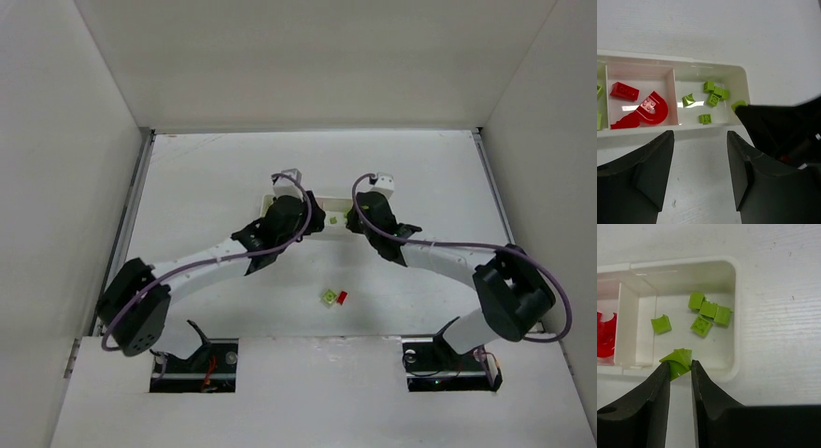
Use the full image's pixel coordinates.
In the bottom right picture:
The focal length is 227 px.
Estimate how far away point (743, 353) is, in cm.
22.3
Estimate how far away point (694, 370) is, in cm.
12.3
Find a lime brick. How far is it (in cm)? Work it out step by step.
Position in the image: (677, 356)
Edge pixels: (672, 351), (685, 372)
Apparent size = √((685 - 672)² + (372 - 351)²) = 25 px
Real size ≈ 1.6 cm
Distance = focal length · real size / apparent size = 227 · 1.6 / 25 = 14.5 cm
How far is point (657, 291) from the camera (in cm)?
24.4
